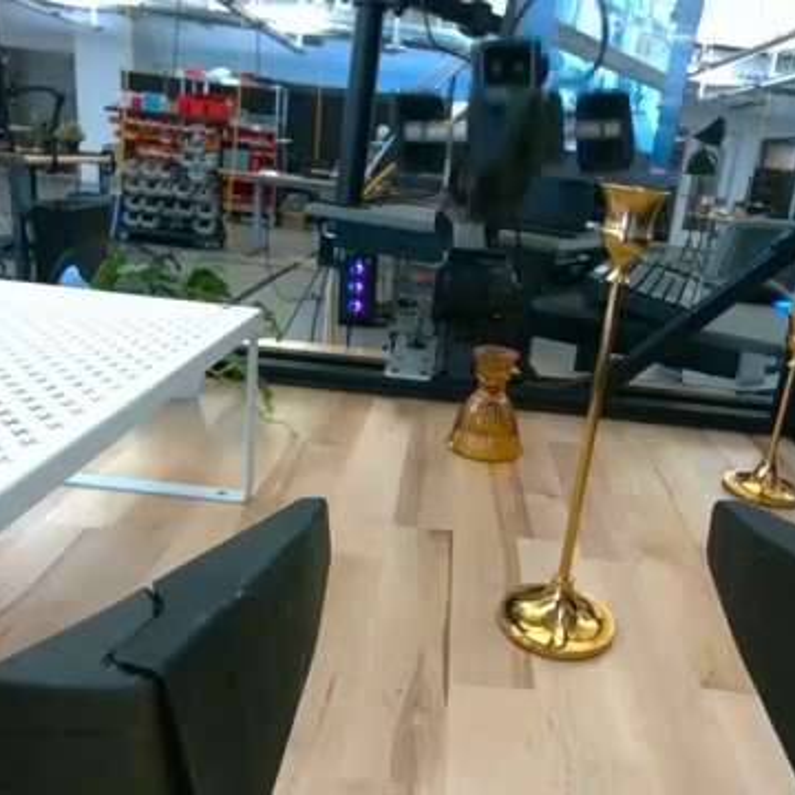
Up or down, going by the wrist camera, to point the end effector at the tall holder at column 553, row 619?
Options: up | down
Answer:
down
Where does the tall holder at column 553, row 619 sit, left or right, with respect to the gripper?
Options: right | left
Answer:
right
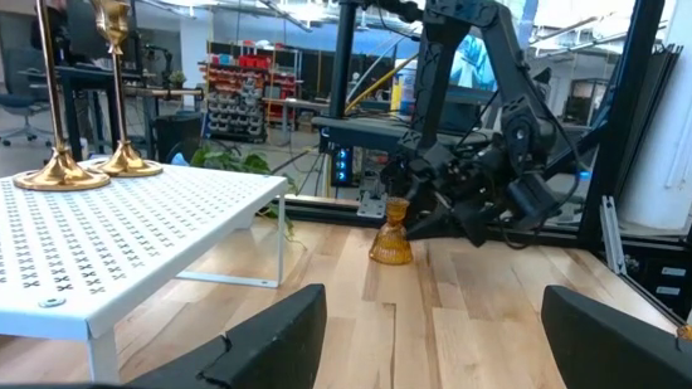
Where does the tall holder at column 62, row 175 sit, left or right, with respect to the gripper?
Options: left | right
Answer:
left
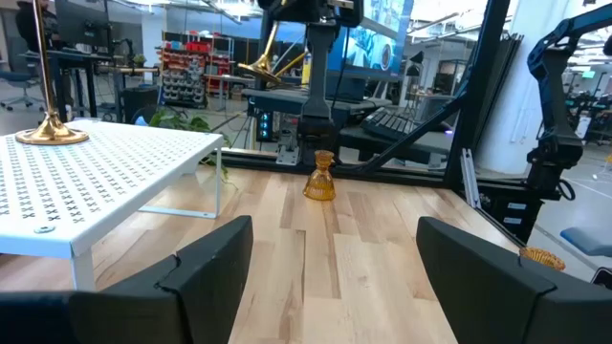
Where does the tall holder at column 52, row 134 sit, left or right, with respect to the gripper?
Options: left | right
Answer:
left
